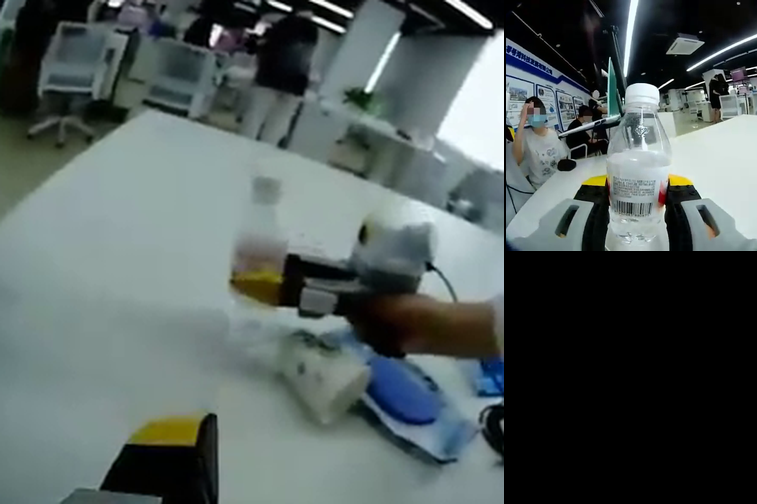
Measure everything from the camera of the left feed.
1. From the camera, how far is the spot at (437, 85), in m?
Roughly 4.200 m from the viewpoint.
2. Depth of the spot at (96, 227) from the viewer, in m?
Close to 0.486 m.
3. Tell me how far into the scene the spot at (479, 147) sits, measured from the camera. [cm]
About 318.7 cm.
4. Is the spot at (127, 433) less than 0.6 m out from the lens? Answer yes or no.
Yes
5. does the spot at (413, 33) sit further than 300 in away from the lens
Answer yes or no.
No
